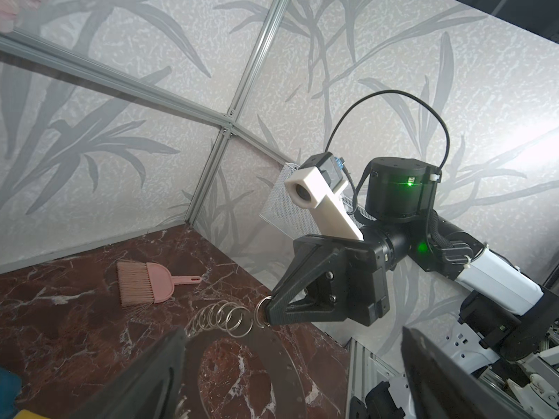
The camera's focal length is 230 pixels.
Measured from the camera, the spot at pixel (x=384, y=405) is 46.0 cm away.
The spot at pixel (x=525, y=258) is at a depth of 60.5 cm.
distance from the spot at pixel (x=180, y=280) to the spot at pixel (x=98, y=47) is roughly 50.0 cm
